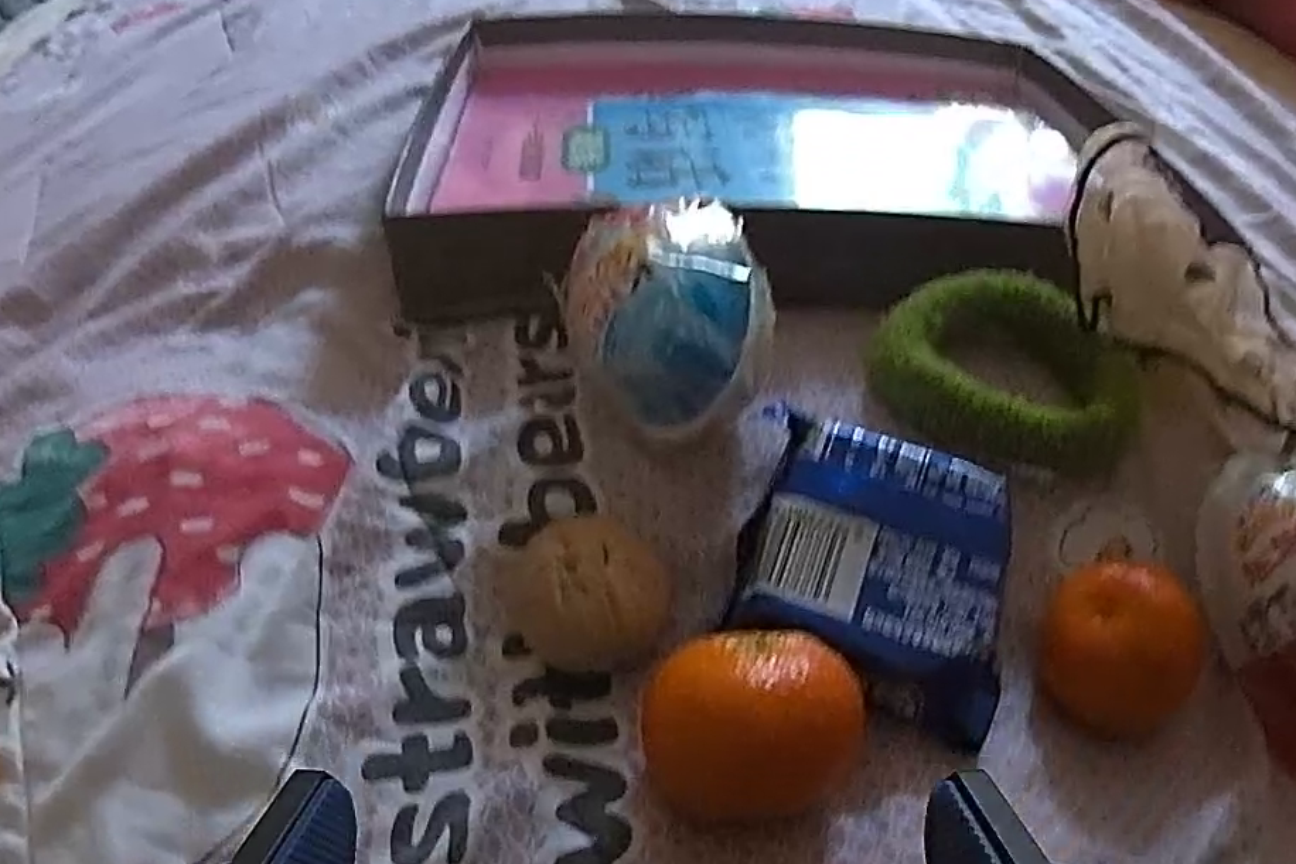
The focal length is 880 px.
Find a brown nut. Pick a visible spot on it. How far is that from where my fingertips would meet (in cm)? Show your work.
Where the fingertips would meet: pixel (647, 778), depth: about 13.1 cm
Brown nut: pixel (587, 591), depth: about 17.2 cm
Forward = object depth - fingertip depth = 17.2 - 13.1 = 4.1 cm
Right of the fingertips: about -1.2 cm
Down from the fingertips: about -2.7 cm
Distance = sqrt(forward^2 + right^2 + down^2) = sqrt(4.1^2 + (-1.2)^2 + (-2.7)^2) = 5.1 cm
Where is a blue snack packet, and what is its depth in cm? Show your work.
Pixel: (877, 540)
Edge pixels: (751, 517), (997, 618)
Size in pixels = sqrt((997 - 751)^2 + (618 - 517)^2) = 266 px
Physical size: about 5.6 cm
Distance from the camera = focal length * physical size / size in pixels = 880 * 5.6 / 266 = 18.5 cm
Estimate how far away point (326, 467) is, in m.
0.209
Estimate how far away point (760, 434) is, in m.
0.218
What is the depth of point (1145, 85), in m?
0.444
